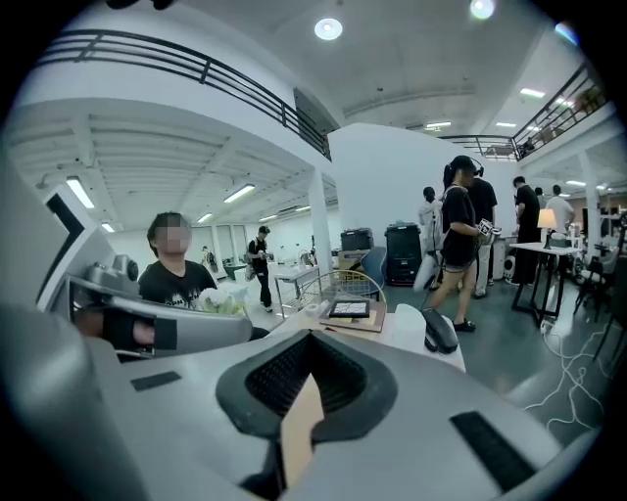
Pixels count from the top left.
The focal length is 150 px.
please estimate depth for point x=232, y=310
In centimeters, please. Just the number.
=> 33.7
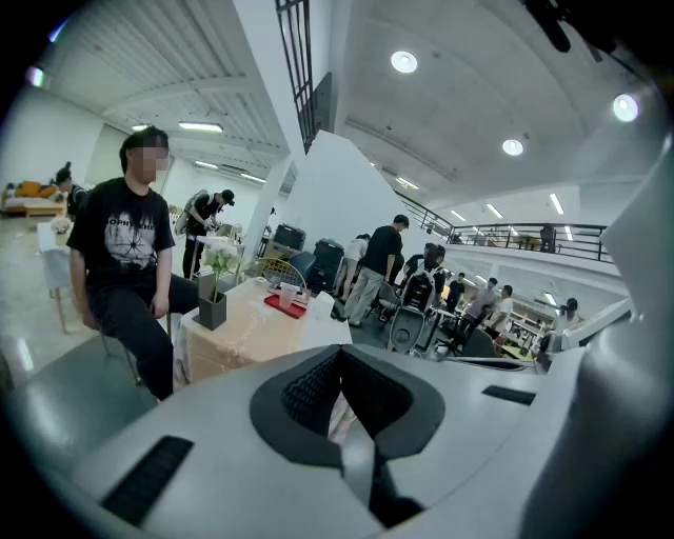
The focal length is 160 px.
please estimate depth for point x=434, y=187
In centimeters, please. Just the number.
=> 529.7
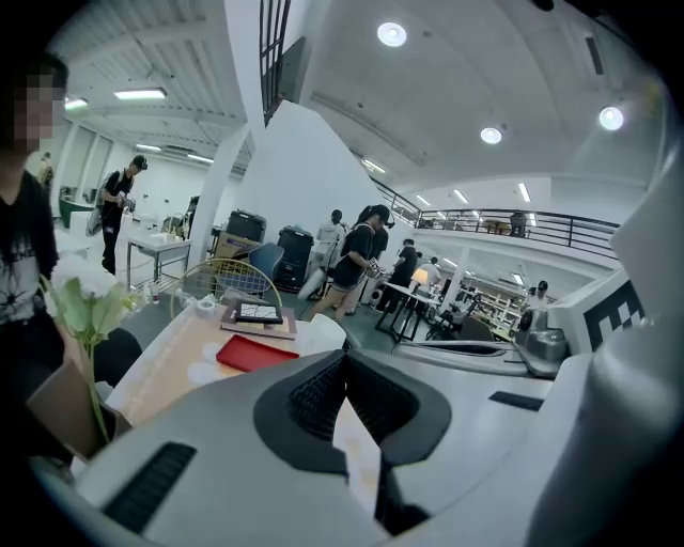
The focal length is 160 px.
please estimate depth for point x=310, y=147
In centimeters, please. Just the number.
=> 263.0
